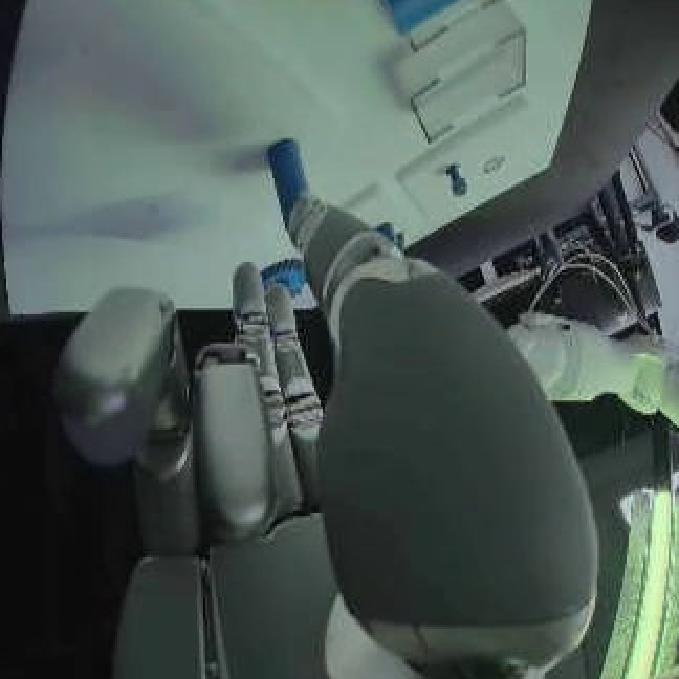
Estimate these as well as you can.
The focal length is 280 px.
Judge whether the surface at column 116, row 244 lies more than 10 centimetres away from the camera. Yes.
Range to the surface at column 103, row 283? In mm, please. ~165 millimetres.
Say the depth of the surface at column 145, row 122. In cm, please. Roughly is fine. ~9 centimetres.
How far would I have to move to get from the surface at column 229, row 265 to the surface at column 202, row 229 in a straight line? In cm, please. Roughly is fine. ~6 centimetres.
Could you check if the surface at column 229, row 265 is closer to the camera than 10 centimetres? No.
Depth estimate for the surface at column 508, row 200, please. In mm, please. ~331 millimetres.
